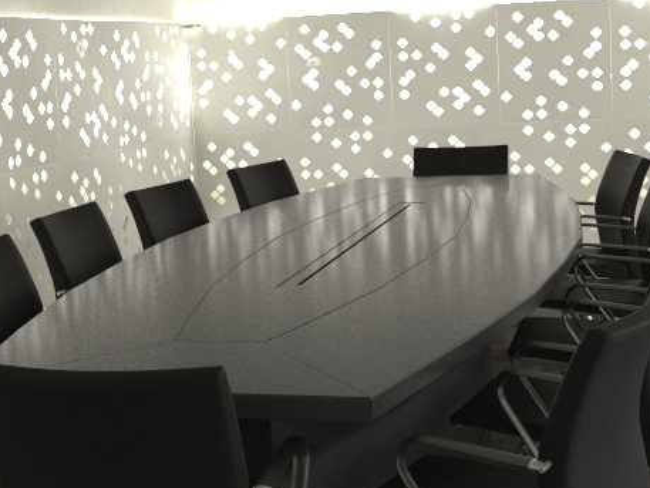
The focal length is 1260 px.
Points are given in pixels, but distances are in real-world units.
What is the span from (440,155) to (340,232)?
1894mm

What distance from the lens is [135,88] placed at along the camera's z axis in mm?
6536

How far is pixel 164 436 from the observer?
6.01ft

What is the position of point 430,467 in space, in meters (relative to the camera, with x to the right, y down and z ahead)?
(0.20, 0.43, 2.46)

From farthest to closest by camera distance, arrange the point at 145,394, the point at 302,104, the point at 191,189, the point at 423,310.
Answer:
the point at 302,104
the point at 191,189
the point at 423,310
the point at 145,394

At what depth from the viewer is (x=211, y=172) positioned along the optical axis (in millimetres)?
7551

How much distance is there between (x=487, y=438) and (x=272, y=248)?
2.73 ft

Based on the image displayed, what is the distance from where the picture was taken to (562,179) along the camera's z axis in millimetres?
6923

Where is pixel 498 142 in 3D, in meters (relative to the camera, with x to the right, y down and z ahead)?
(0.95, -0.56, 6.97)

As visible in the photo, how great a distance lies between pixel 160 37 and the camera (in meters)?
6.91

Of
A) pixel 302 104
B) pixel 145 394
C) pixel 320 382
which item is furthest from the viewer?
pixel 302 104

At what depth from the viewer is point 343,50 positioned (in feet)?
23.3

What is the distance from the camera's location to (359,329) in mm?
2451

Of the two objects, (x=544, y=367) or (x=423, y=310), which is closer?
(x=423, y=310)

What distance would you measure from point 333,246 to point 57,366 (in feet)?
4.46

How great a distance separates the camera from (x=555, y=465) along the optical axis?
78.2 inches

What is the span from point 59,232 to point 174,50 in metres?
3.54

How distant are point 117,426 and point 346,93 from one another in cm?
558

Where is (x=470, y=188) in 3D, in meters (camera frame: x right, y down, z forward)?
(0.54, -0.21, 4.78)

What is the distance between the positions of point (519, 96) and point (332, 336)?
187 inches

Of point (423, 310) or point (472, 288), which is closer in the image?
point (423, 310)

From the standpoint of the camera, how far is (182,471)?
1.86m

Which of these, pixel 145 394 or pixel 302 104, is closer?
pixel 145 394
